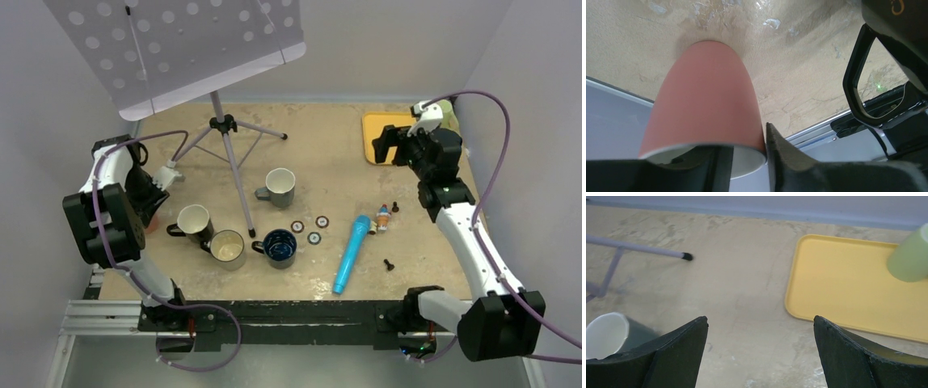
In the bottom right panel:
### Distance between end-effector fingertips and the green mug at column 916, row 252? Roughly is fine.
0.36 m.

